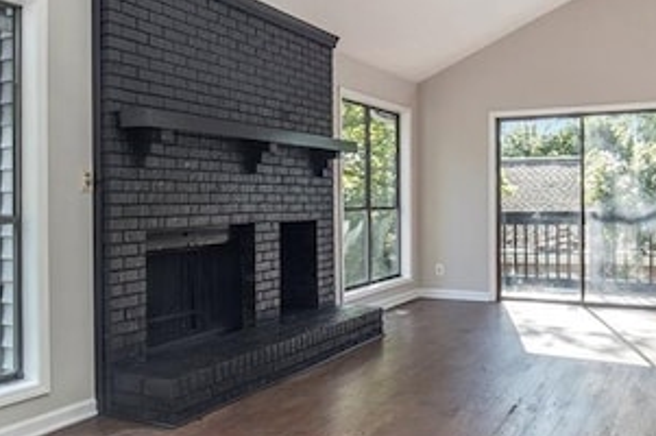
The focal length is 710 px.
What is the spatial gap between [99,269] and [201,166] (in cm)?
97

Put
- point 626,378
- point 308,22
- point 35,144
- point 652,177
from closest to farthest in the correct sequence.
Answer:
point 35,144 < point 626,378 < point 308,22 < point 652,177

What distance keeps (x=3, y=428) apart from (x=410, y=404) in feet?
6.75

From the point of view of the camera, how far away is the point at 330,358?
5029 millimetres

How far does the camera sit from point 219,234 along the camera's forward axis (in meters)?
4.74

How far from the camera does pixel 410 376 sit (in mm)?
4609

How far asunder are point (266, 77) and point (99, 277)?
201 cm

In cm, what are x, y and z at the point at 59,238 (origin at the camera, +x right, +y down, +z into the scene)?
(-133, 10, 353)

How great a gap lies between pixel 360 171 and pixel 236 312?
2417mm

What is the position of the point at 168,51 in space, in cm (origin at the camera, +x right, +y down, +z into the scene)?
(-93, -98, 406)

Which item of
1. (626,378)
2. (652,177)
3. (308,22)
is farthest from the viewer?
(652,177)

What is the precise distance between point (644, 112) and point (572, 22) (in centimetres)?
113

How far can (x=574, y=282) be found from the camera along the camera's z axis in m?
7.31

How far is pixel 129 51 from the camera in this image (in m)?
3.77

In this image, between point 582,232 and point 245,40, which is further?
point 582,232

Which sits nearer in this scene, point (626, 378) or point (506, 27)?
point (626, 378)

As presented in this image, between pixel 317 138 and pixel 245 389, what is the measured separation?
1.95 meters

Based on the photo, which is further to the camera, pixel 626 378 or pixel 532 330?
pixel 532 330

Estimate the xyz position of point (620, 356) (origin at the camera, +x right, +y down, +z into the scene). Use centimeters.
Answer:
(208, 97, 513)

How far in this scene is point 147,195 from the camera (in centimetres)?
393

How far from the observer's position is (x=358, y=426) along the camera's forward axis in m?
3.64

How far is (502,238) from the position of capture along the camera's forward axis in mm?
7585

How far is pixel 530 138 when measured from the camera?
736cm
